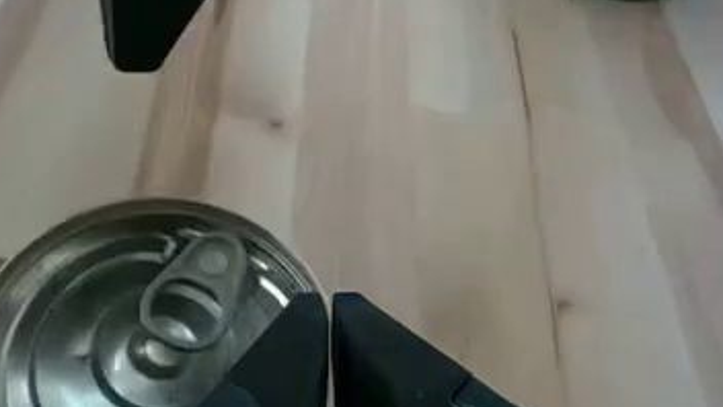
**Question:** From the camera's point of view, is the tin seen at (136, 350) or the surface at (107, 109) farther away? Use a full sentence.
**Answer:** In terms of distance to the camera, between the surface at (107, 109) and the tin seen at (136, 350) the larger belongs to the surface at (107, 109).

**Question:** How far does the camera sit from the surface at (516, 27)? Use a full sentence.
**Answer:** The distance from the camera to the surface at (516, 27) is 32.0 centimetres.

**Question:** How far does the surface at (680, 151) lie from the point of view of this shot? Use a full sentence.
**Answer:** From the lens, the surface at (680, 151) is about 29.0 centimetres away.

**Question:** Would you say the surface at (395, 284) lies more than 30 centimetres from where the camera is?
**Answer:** Nope.

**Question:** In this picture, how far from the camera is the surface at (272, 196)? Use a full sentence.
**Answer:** The surface at (272, 196) is at a depth of 23.2 centimetres.

